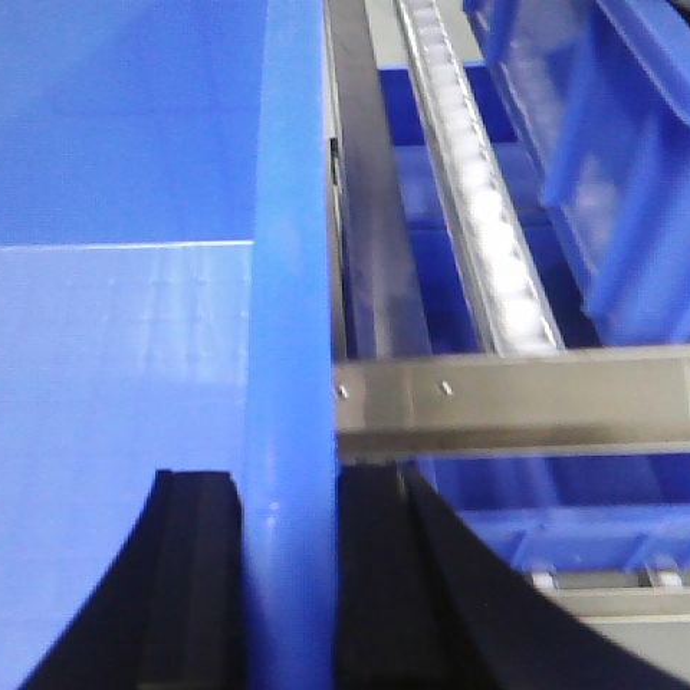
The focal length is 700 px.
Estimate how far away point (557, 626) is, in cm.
7.1
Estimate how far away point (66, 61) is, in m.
0.268
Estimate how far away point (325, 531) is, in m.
0.095
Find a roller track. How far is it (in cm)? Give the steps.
Pixel: (482, 200)
Endpoints: (438, 190), (499, 168)
Apparent span = √((499 − 438)² + (190 − 168)²) = 65 px
Real span ≈ 4.6 cm
Distance from the camera = focal length × real span / apparent span = 700 × 4.6 / 65 = 49.5 cm
